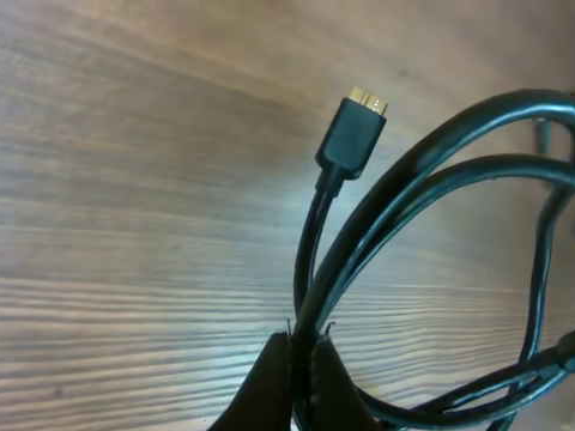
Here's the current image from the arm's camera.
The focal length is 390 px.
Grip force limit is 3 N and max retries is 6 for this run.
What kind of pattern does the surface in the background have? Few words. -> Streaky wood grain
Guess how far the black plug at (x=350, y=129) is from the lens. -> 11.0 cm
How far away does the surface at (x=477, y=316) sit from the point where this was shot? -> 44.3 cm
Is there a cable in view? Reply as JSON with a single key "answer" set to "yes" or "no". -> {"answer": "yes"}
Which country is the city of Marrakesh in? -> Marrakesh is in Morocco.
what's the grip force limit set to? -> 3 N
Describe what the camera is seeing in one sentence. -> A coiled black cable with a gold-coloured metal-tipped connector sits over a brown wooden surface, with dark gripper tips at the bottom edge.
The surface at (x=496, y=119) to the surface at (x=261, y=208), how far? -> 18.5 cm
